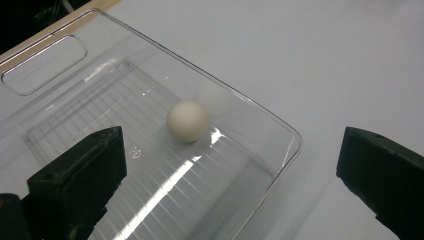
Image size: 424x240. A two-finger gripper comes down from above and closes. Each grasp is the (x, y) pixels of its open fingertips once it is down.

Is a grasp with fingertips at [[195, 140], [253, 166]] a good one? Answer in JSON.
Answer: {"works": false, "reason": "finger_hits_object"}

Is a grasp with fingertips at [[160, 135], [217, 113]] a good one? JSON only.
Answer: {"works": true}

